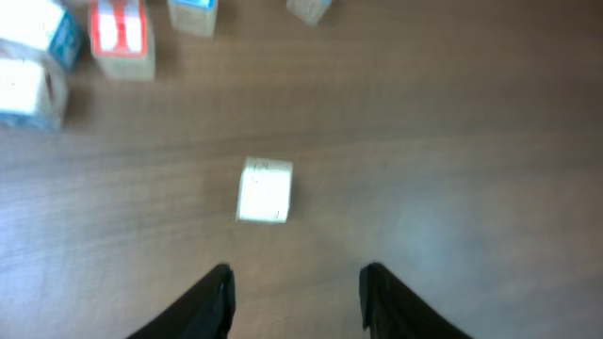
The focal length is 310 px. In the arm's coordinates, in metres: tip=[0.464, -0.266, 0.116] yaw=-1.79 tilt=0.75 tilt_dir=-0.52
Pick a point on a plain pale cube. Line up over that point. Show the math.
Plain pale cube: pixel (266, 189)
Spot straight below the gripper: (252, 261)
Gap right in the image ≈ 0.003 m
Gap up in the image ≈ 0.044 m
Image right, in the arm's axes = (cos(yaw), sin(yaw)) = (cos(-1.79), sin(-1.79)) = (-0.217, -0.976)
Image up, in the arm's axes = (-sin(yaw), cos(yaw)) = (0.976, -0.217)
Move = gap right × image right + gap up × image up = 0.003 × (-0.217, -0.976) + 0.044 × (0.976, -0.217) = (0.042, -0.012) m
New position = tip + move = (0.464, -0.266) + (0.042, -0.012) = (0.506, -0.278) m
Length of the move = √(0.042² + (-0.012)²) = 0.044 m
Already lined up (within 0.02 m)? 0.044 ≥ 0.02, so no
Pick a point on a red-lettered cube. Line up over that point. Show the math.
Red-lettered cube: pixel (120, 38)
Spot straight below the gripper: (252, 261)
Gap right in the image ≈ -0.092 m
Gap up in the image ≈ 0.132 m
Image right, in the arm's axes = (cos(yaw), sin(yaw)) = (cos(-1.79), sin(-1.79)) = (-0.217, -0.976)
Image up, in the arm's axes = (-sin(yaw), cos(yaw)) = (0.976, -0.217)
Move = gap right × image right + gap up × image up = -0.092 × (-0.217, -0.976) + 0.132 × (0.976, -0.217) = (0.149, 0.061) m
New position = tip + move = (0.464, -0.266) + (0.149, 0.061) = (0.613, -0.205) m
Length of the move = √(0.149² + 0.061²) = 0.161 m
Already lined up (within 0.02 m)? 0.161 ≥ 0.02, so no
